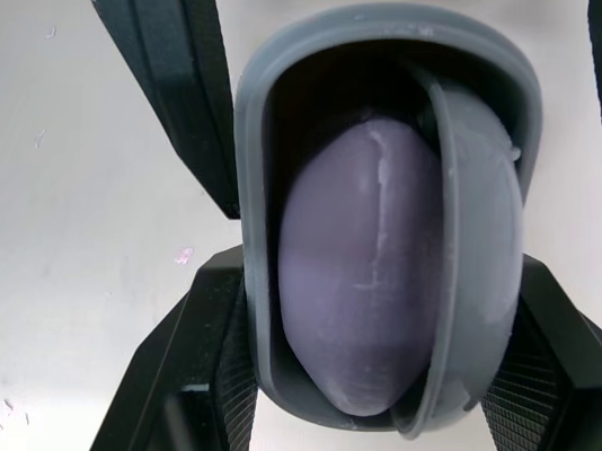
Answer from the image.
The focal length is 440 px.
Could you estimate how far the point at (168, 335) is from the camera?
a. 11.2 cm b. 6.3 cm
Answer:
b
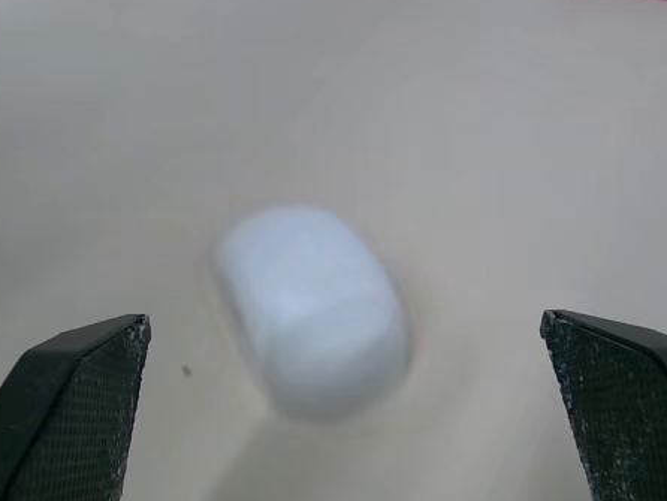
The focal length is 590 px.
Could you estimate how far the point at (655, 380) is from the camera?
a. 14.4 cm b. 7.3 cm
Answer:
b
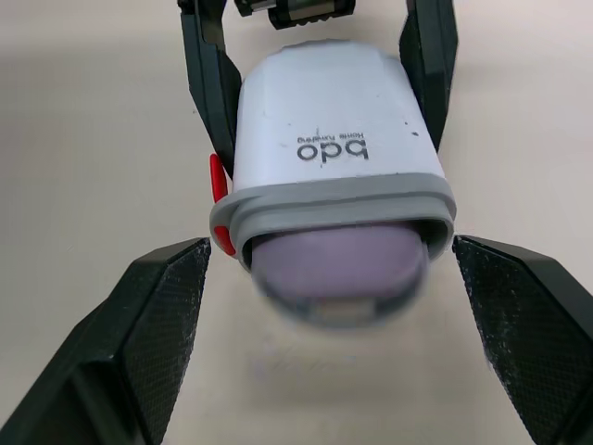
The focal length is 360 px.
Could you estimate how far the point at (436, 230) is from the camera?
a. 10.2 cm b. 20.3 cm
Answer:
a
